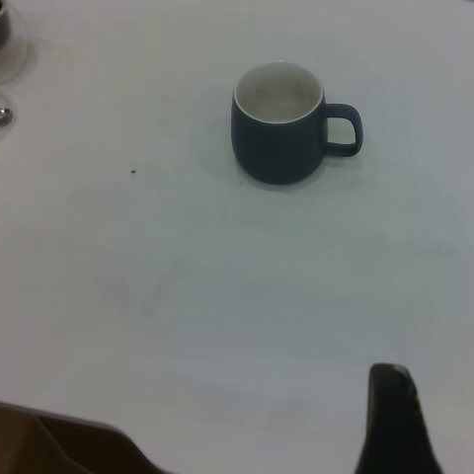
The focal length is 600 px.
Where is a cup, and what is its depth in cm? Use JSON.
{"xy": [281, 113], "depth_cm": 60.2}
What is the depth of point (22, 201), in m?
0.59
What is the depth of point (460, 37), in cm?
70.1
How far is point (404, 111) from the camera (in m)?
0.64
